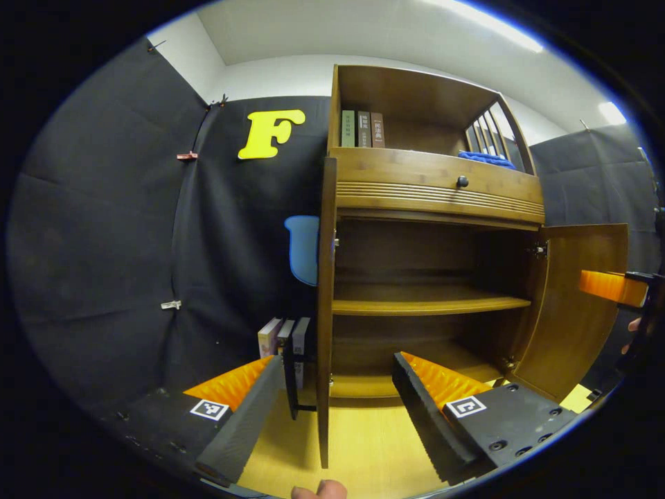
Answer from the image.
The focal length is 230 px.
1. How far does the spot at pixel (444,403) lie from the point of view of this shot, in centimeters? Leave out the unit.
6.9
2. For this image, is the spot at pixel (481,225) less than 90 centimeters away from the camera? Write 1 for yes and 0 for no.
1
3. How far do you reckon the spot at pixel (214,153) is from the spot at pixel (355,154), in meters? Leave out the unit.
0.769
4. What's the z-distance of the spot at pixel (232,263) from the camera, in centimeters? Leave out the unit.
84.8
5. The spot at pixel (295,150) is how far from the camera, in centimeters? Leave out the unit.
86.8
